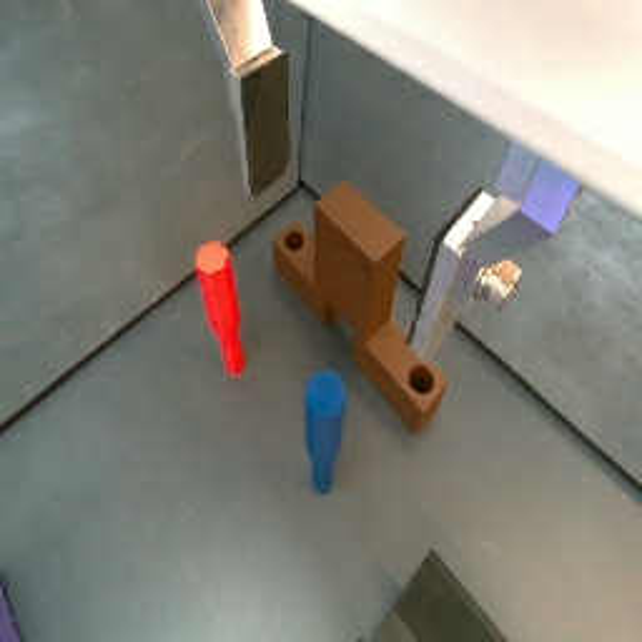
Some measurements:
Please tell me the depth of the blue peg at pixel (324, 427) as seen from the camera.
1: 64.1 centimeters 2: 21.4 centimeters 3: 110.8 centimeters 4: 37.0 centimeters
2
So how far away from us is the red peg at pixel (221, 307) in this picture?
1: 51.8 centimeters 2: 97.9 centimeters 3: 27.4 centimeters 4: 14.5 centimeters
3
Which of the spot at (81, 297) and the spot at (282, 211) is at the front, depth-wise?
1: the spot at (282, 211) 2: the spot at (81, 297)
2
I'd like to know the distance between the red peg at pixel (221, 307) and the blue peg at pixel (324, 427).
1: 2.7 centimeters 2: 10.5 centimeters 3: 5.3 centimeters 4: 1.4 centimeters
2
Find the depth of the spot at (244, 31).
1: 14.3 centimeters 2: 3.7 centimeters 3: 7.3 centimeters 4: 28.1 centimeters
1
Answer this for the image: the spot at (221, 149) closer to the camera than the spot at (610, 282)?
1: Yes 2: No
2
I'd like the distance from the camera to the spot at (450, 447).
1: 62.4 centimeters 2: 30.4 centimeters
2
